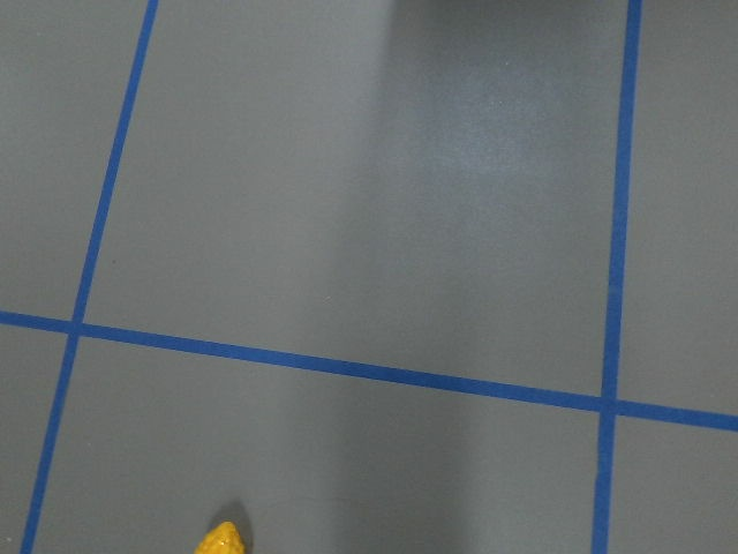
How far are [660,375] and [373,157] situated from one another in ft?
0.838

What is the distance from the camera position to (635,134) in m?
0.387

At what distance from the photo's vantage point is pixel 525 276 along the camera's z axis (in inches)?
14.98

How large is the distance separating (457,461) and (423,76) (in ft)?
0.948

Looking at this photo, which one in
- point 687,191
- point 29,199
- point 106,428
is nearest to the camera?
point 687,191

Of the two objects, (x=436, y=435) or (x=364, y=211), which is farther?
(x=364, y=211)

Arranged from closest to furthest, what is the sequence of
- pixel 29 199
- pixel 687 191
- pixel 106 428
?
pixel 687 191
pixel 106 428
pixel 29 199

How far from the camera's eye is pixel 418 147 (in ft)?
1.341

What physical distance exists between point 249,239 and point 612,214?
0.886 ft

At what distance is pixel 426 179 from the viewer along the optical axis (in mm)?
403

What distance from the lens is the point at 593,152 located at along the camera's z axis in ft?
1.276

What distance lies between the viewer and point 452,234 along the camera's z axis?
0.393 meters

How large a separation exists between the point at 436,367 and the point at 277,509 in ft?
0.495

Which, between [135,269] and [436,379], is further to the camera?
[135,269]

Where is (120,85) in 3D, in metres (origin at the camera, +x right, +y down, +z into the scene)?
(-0.214, -0.163, 0.456)

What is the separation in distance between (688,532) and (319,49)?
0.438 meters

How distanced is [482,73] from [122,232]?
313 mm

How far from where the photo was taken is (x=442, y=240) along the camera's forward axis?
393mm

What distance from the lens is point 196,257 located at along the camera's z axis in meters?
0.419

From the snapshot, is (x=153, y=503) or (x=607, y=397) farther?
(x=153, y=503)

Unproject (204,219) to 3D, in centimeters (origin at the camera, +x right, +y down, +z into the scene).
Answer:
(-13.1, -4.4, 42.3)

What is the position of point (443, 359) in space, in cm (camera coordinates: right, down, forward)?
(5.3, 6.0, 37.8)

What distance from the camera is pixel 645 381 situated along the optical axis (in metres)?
0.357
